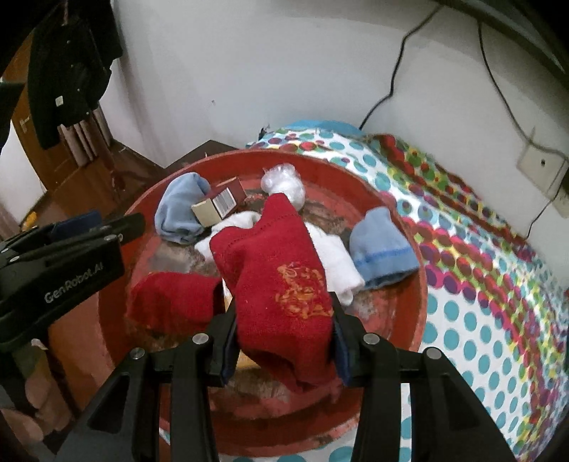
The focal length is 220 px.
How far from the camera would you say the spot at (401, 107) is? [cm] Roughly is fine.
28cm
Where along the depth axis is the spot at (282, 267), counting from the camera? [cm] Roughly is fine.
9cm
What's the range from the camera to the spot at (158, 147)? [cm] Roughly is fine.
100cm
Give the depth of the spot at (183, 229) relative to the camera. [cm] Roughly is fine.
21cm
